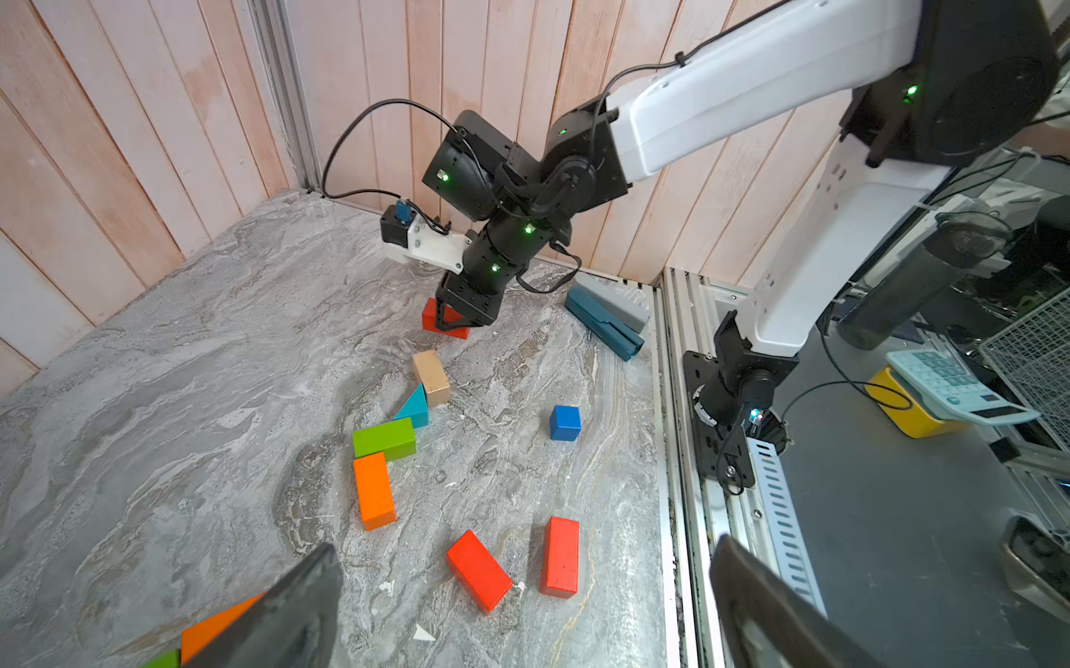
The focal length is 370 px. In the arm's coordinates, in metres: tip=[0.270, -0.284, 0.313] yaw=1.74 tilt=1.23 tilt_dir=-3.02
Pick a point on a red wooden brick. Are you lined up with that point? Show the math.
Red wooden brick: at (485, 580)
Spot straight below the gripper: (477, 667)
Error right in the image ≈ 0.001 m
Error up in the image ≈ 0.053 m
Image right, in the arm's axes = (cos(yaw), sin(yaw)) = (cos(1.74), sin(1.74)) = (-0.168, 0.986)
Image up, in the arm's axes = (-sin(yaw), cos(yaw)) = (-0.986, -0.168)
Move = error right × image right + error up × image up = 0.001 × (-0.168, 0.986) + 0.053 × (-0.986, -0.168) = (-0.052, -0.008) m
New position = tip + move = (0.270, -0.284) + (-0.052, -0.008) = (0.218, -0.292) m
Length of the move = √((-0.052)² + (-0.008)²) = 0.053 m
Lined up (within 0.02 m)? 0.053 ≥ 0.02, so no
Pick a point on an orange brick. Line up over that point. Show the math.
Orange brick: at (369, 467)
Spot straight below the gripper: (477, 667)
Error right in the image ≈ -0.120 m
Error up in the image ≈ 0.140 m
Image right, in the arm's axes = (cos(yaw), sin(yaw)) = (cos(1.74), sin(1.74)) = (-0.168, 0.986)
Image up, in the arm's axes = (-sin(yaw), cos(yaw)) = (-0.986, -0.168)
Move = error right × image right + error up × image up = -0.120 × (-0.168, 0.986) + 0.140 × (-0.986, -0.168) = (-0.118, -0.142) m
New position = tip + move = (0.270, -0.284) + (-0.118, -0.142) = (0.152, -0.426) m
Length of the move = √((-0.118)² + (-0.142)²) = 0.185 m
Lined up already (within 0.02 m)? 0.185 ≥ 0.02, so no
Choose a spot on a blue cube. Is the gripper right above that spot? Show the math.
Blue cube: at (566, 413)
Spot straight below the gripper: (477, 667)
Error right in the image ≈ 0.085 m
Error up in the image ≈ 0.221 m
Image right, in the arm's axes = (cos(yaw), sin(yaw)) = (cos(1.74), sin(1.74)) = (-0.168, 0.986)
Image up, in the arm's axes = (-sin(yaw), cos(yaw)) = (-0.986, -0.168)
Move = error right × image right + error up × image up = 0.085 × (-0.168, 0.986) + 0.221 × (-0.986, -0.168) = (-0.232, 0.047) m
New position = tip + move = (0.270, -0.284) + (-0.232, 0.047) = (0.038, -0.237) m
Length of the move = √((-0.232)² + 0.047²) = 0.237 m
Lined up (within 0.02 m)? 0.237 ≥ 0.02, so no
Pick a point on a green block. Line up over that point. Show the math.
Green block: at (392, 439)
Spot straight below the gripper: (477, 667)
Error right in the image ≈ -0.105 m
Error up in the image ≈ 0.169 m
Image right, in the arm's axes = (cos(yaw), sin(yaw)) = (cos(1.74), sin(1.74)) = (-0.168, 0.986)
Image up, in the arm's axes = (-sin(yaw), cos(yaw)) = (-0.986, -0.168)
Move = error right × image right + error up × image up = -0.105 × (-0.168, 0.986) + 0.169 × (-0.986, -0.168) = (-0.149, -0.132) m
New position = tip + move = (0.270, -0.284) + (-0.149, -0.132) = (0.121, -0.416) m
Length of the move = √((-0.149)² + (-0.132)²) = 0.199 m
Lined up already (within 0.02 m)? 0.199 ≥ 0.02, so no
